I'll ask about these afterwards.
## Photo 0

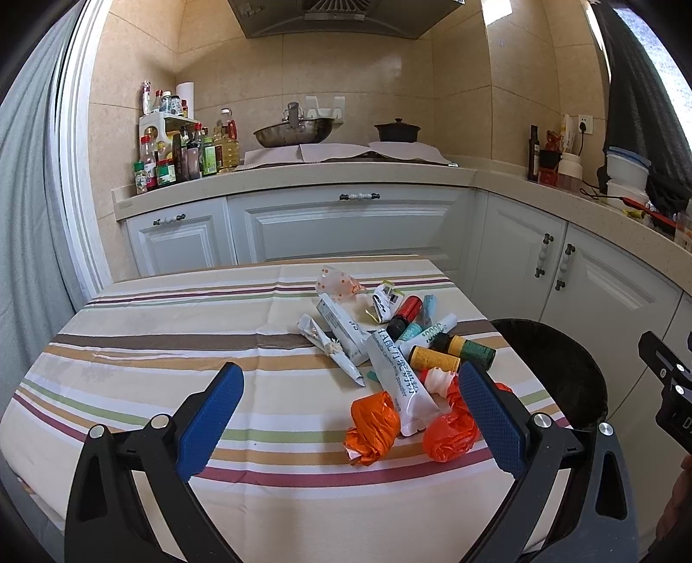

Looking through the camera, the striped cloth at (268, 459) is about 17cm away.
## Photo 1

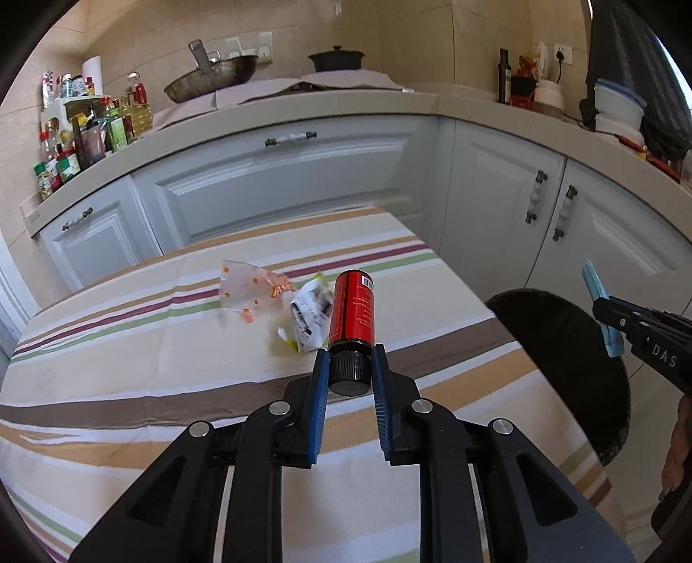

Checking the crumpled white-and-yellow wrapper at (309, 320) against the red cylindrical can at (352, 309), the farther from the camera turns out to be the crumpled white-and-yellow wrapper.
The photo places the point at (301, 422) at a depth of 7cm.
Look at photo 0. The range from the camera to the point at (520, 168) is 81cm.
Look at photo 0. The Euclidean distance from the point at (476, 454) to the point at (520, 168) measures 107cm.
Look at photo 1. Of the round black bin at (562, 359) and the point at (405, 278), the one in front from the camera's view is the point at (405, 278).
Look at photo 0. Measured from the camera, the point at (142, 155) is 59cm away.
